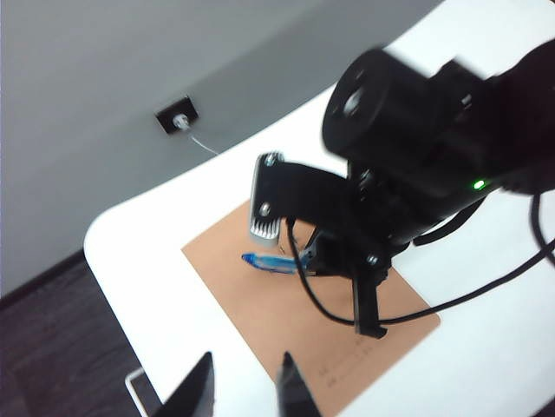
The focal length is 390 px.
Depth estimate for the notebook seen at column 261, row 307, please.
444 mm
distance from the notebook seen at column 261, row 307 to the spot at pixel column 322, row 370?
92 mm
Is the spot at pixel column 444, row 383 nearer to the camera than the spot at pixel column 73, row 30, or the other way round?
The spot at pixel column 444, row 383
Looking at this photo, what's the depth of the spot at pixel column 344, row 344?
423 mm
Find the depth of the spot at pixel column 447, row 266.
450 mm
